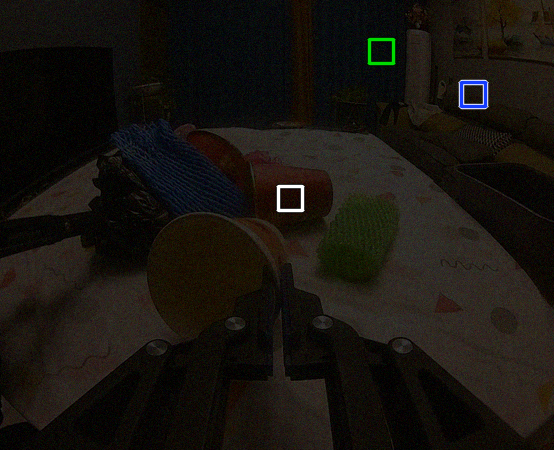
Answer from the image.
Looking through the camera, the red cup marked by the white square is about 0.8 feet away.
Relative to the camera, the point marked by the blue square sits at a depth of 6.2 feet.
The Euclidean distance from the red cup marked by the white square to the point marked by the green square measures 11.6 feet.
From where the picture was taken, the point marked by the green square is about 8.5 feet away.
